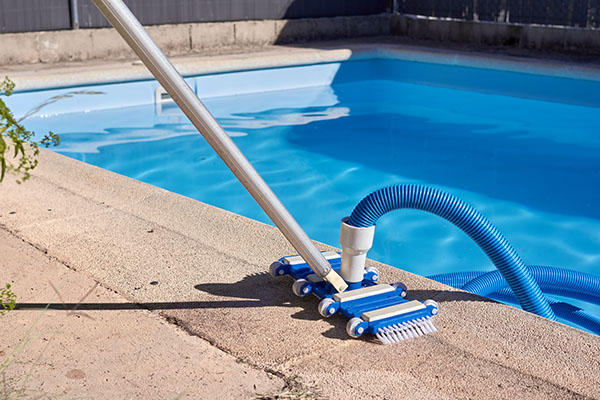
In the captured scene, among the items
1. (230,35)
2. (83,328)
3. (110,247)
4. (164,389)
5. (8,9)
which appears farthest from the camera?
(230,35)

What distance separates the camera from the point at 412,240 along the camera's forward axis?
4.73 m

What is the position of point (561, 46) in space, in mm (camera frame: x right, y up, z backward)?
(4000, 2348, -10812)

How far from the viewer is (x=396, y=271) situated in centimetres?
282

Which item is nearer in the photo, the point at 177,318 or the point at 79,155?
the point at 177,318

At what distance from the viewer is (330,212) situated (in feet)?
17.2

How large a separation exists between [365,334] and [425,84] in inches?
332

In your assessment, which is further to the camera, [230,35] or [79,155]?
[230,35]

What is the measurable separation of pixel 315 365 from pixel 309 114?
21.1 feet

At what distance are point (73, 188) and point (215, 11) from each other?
775 cm

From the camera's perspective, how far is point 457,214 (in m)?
2.38

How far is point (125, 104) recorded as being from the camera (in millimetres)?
8289

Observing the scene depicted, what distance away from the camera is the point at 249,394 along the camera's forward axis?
76.4 inches

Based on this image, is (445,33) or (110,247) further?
(445,33)

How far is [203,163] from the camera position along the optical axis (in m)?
6.35

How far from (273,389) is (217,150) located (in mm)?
709

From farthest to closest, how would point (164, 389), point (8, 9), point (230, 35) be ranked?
1. point (230, 35)
2. point (8, 9)
3. point (164, 389)

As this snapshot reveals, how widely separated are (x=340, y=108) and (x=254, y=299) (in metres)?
6.45

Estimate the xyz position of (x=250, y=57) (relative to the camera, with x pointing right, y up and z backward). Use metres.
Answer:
(-0.67, 1.92, -9.50)

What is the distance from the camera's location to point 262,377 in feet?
6.66

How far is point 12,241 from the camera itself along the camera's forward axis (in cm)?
305

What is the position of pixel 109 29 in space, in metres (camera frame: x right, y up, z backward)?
(-2.66, 2.38, -9.87)

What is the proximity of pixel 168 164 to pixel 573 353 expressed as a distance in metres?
4.64
